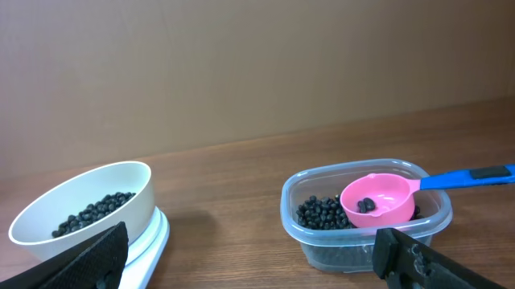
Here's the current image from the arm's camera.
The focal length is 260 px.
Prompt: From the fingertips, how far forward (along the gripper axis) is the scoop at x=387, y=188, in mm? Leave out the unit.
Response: 185

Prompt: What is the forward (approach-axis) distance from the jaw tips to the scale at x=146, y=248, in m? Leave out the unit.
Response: 0.171

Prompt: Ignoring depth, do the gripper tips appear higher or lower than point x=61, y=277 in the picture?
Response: higher

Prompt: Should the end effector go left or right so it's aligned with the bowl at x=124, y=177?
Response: left

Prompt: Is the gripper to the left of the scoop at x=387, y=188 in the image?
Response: yes

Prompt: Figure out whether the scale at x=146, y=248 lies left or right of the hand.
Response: left

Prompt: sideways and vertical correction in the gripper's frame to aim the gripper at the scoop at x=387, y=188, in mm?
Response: right: 154, then down: 102

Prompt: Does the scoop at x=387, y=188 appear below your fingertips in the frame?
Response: no

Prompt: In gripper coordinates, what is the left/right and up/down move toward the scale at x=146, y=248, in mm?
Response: left: 139, then down: 185

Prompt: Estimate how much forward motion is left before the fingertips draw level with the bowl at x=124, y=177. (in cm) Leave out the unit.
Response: 27.8

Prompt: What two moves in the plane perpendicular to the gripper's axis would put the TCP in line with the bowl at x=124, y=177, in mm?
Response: left: 208, then down: 146

